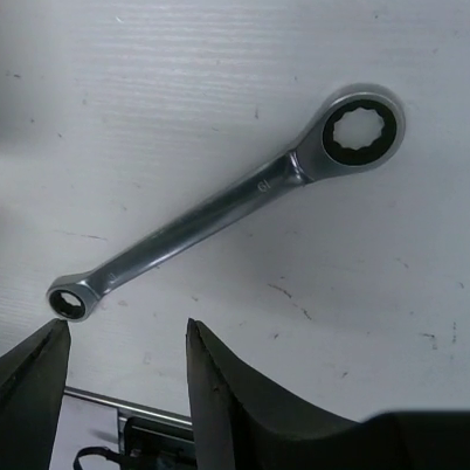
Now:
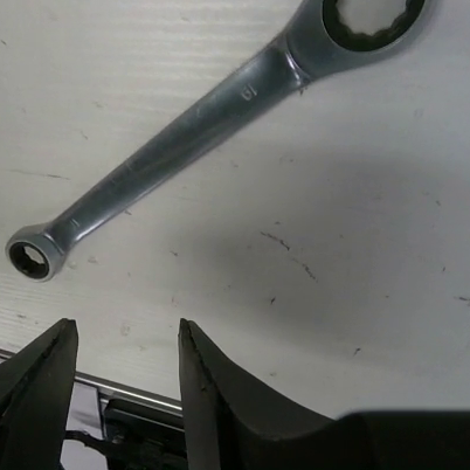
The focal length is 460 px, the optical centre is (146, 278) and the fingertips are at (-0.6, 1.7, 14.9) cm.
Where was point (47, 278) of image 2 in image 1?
[83, 318]
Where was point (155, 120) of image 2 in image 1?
[185, 199]
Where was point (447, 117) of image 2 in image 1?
[412, 208]
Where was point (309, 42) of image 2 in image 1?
[311, 155]
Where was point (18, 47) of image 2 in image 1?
[71, 139]
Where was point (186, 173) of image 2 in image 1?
[210, 239]
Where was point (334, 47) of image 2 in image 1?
[330, 160]
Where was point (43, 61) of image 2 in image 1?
[93, 151]
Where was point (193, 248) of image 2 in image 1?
[211, 295]
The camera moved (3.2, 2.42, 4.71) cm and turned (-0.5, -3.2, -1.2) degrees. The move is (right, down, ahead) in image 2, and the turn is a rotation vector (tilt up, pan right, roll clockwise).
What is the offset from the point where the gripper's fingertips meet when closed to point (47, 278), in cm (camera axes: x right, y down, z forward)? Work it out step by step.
In image 1: (83, 318)
Lens distortion: small
Without the rotation = (83, 318) rotated by (0.5, 3.2, 1.2) degrees = (108, 313)
Shift in x = 108 - 47 = 61 px
Pixels from centre = 108 - 146 = -38 px
Depth = (focal length * move right - pixels from centre * move ahead) / shift = (460 * 3.2 - (-38) * 4.71) / 61 = (1472 - (-178.98)) / 61 = 1650.98 / 61 = 27.1 cm
Right of the camera = (x - centre x) * depth / focal length = (47 - 146) * 27.1 / 460 = -5.8 cm
Down from the camera = (y - centre y) * depth / focal length = (278 - 278) * 27.1 / 460 = 0.0 cm
Offset = (right, down, depth) - fingertips = (-5.8, 0.0, 27.1) - (-0.6, 1.7, 14.9) = (-5.2, -1.7, 12.2) cm
Would the fingertips close on that exact spot? no
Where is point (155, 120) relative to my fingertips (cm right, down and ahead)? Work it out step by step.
In image 1: (185, 199)
Lens distortion: small
Without the rotation = (185, 199) rotated by (0.5, 3.2, 1.2) degrees = (213, 195)
Shift in y = 195 - 120 = 75 px
Pixels from centre = 195 - 278 = -83 px
Depth = (focal length * move down - pixels from centre * move ahead) / shift = (460 * 2.42 - (-83) * 4.71) / 75 = (1113.2 - (-390.93)) / 75 = 1504.13 / 75 = 20.1 cm
Right of the camera = (x - centre x) * depth / focal length = (155 - 146) * 20.1 / 460 = 0.4 cm
Down from the camera = (y - centre y) * depth / focal length = (120 - 278) * 20.1 / 460 = -6.9 cm
Offset = (right, down, depth) - fingertips = (0.4, -6.9, 20.1) - (-0.6, 1.7, 14.9) = (1.0, -8.6, 5.2) cm
Would the fingertips close on that exact spot? no
